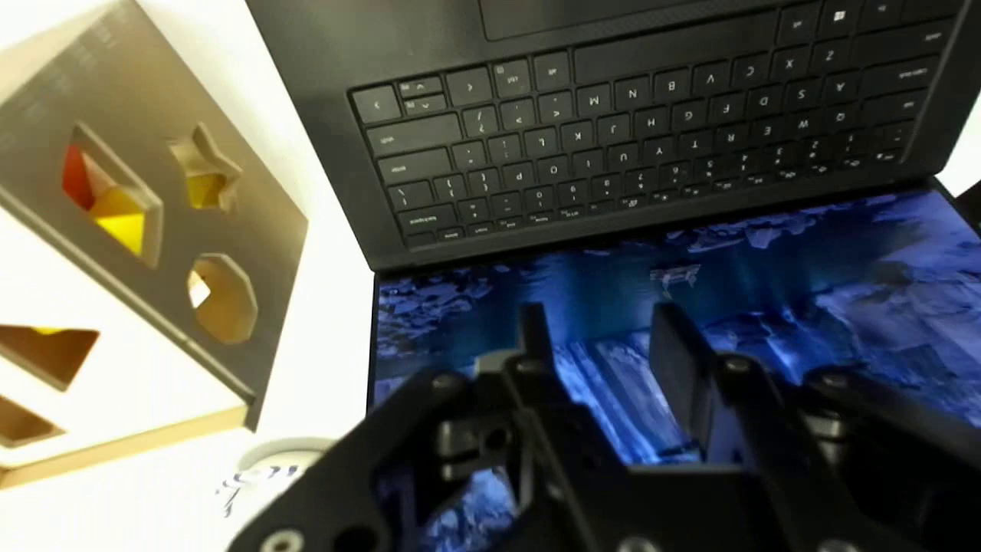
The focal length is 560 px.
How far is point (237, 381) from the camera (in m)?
0.234
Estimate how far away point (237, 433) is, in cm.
23.6
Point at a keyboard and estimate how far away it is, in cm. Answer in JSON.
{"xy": [764, 98], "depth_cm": 28.5}
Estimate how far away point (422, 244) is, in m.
0.336
